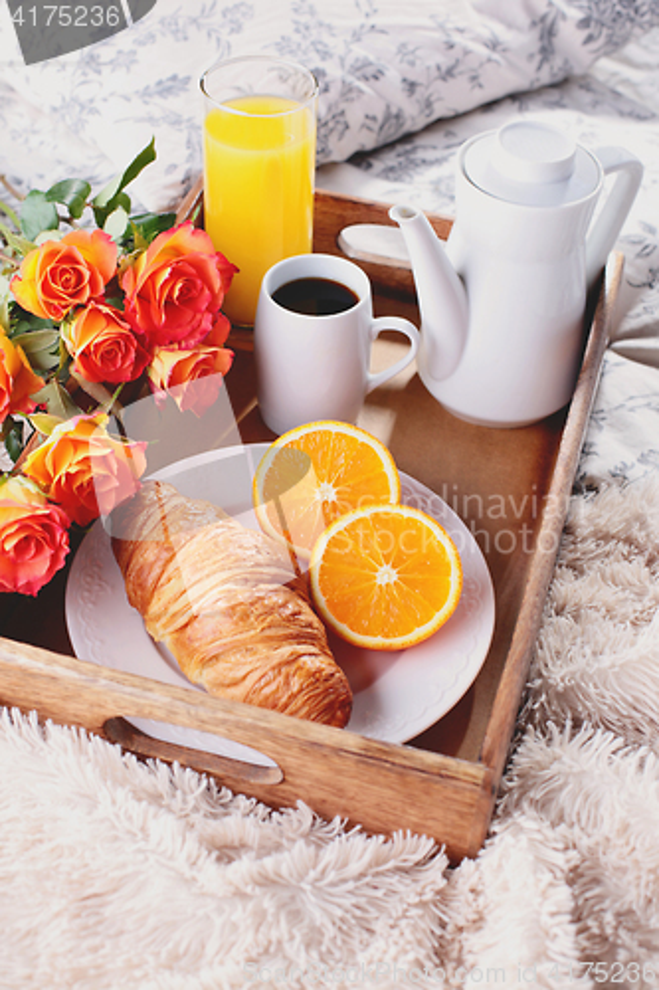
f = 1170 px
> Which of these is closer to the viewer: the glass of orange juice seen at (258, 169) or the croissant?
the croissant
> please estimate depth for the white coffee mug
61.5 centimeters
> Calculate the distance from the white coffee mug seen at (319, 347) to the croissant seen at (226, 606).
15.7 centimeters
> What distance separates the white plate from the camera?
55.5 centimeters
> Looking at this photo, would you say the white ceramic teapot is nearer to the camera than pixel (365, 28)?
yes
